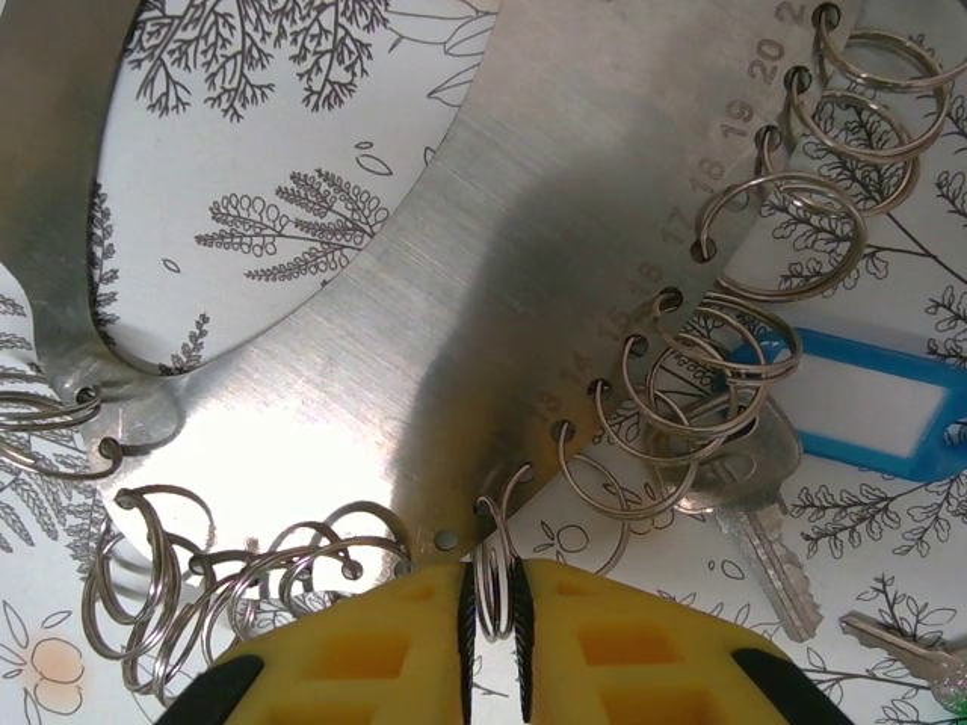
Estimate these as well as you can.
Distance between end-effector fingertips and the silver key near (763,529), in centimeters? approx 5.2cm
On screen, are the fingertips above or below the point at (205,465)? The fingertips appear below the point at (205,465) in the photo.
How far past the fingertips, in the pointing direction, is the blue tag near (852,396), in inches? 0.8in or so.
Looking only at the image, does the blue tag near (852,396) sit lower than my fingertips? No.
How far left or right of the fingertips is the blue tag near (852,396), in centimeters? Something like 6.3cm to the right.
